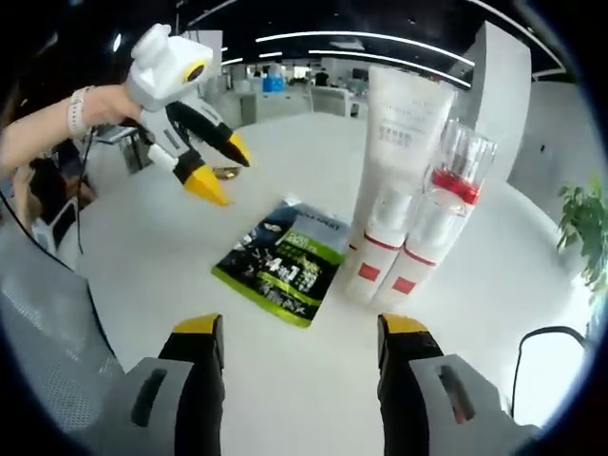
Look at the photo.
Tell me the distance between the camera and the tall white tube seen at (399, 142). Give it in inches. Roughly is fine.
5 inches, roughly.
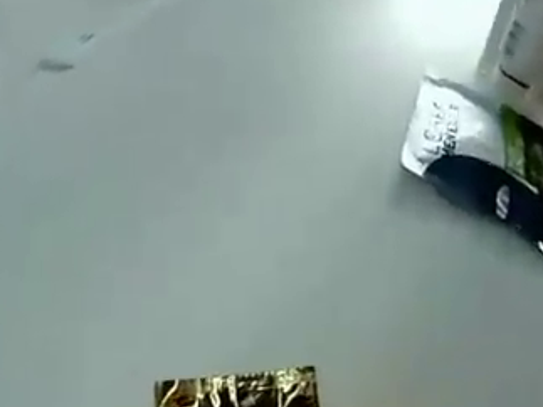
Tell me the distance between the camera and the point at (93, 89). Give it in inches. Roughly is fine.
9 inches, roughly.
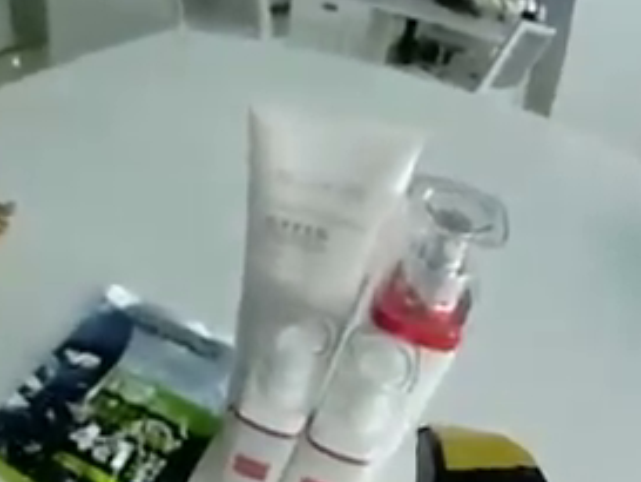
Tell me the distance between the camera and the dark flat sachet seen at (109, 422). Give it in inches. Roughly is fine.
10 inches, roughly.
